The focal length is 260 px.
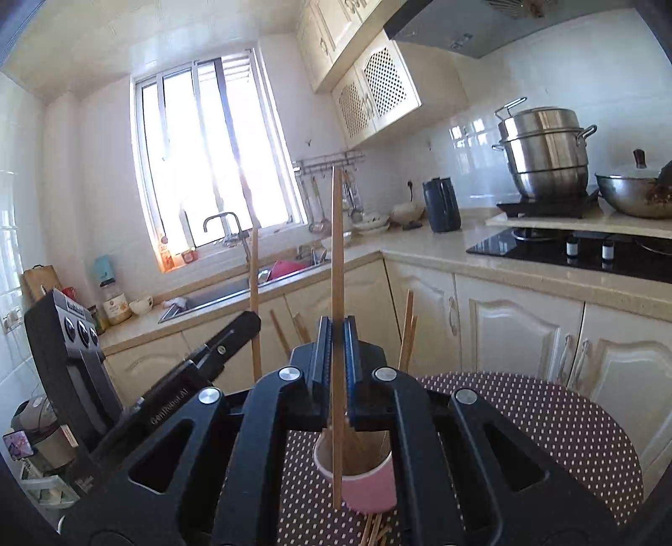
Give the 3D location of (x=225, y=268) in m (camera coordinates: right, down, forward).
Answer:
(-0.624, 0.053, 1.344)

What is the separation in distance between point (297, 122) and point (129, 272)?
4.417 feet

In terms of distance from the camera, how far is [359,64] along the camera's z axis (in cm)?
106.0

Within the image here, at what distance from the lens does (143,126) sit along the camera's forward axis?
1130 millimetres

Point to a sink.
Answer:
(235, 290)

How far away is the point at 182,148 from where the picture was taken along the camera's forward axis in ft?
4.180

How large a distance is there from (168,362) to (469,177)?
159.2cm

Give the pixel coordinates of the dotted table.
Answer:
[545, 420]

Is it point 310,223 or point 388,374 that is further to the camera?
point 310,223

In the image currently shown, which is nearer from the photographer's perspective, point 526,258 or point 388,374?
point 388,374

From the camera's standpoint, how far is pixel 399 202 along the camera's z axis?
1.668 metres

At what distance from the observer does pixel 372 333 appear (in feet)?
3.525

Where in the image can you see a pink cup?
[365,479]

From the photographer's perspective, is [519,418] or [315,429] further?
[519,418]

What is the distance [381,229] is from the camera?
1.442m

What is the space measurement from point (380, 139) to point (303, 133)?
18.27 inches

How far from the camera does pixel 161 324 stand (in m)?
0.805

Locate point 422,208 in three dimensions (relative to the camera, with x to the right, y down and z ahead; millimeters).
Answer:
(518, -303, 1503)

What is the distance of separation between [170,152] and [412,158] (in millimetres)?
1509

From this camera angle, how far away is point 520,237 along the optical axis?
62.3 centimetres
